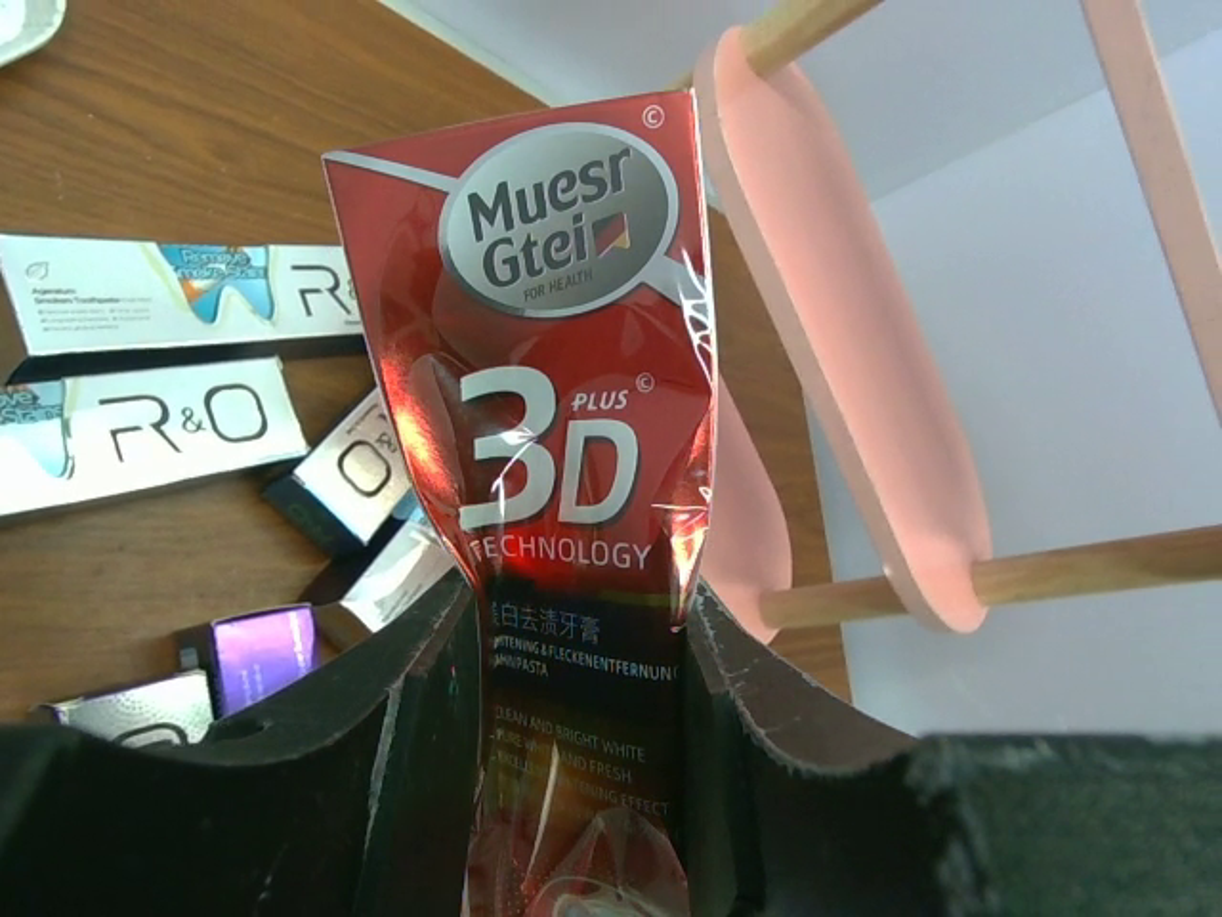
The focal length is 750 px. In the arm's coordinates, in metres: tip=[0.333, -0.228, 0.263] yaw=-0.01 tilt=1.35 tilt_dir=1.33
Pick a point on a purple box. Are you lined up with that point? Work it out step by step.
Purple box: pixel (252, 654)
Going straight down, the gripper lands at: (198, 678)
Gap right in the image ≈ 0.016 m
Gap up in the image ≈ 0.011 m
Image right, in the arm's axes = (cos(yaw), sin(yaw)) = (cos(-0.01), sin(-0.01)) = (1.000, -0.010)
Image up, in the arm's axes = (-sin(yaw), cos(yaw)) = (0.010, 1.000)
Move = gap right * image right + gap up * image up = 0.016 * (1.000, -0.010) + 0.011 * (0.010, 1.000) = (0.016, 0.011) m
Goal = tip + move = (0.333, -0.228) + (0.016, 0.011) = (0.349, -0.217) m
Distance to move = sqrt(0.016^2 + 0.011^2) = 0.019 m
Lined up (within 0.02 m)? 0.019 < 0.02, so yes
